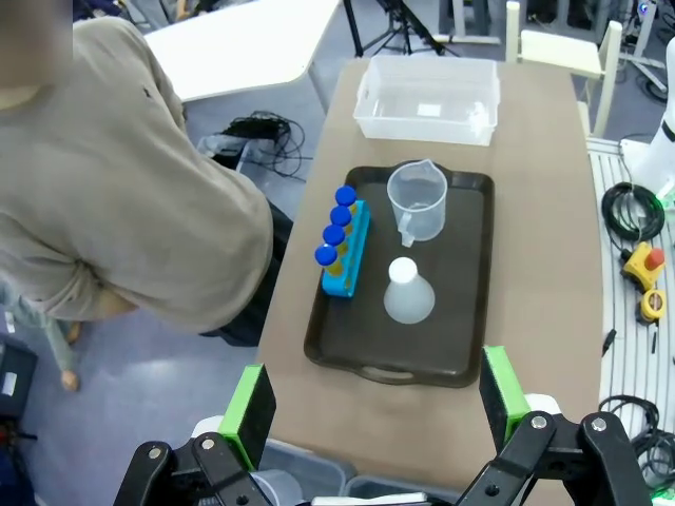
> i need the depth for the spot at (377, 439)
About 22 inches
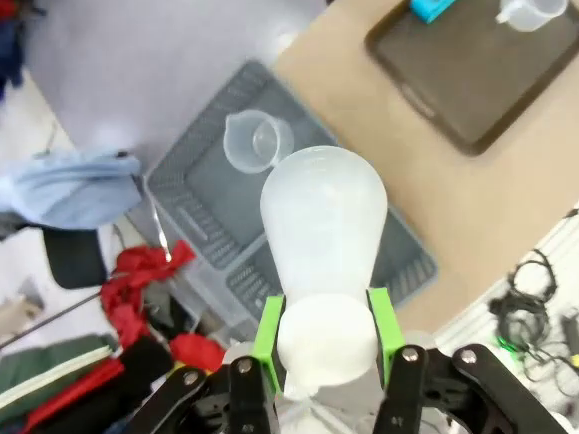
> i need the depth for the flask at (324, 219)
About 7 inches
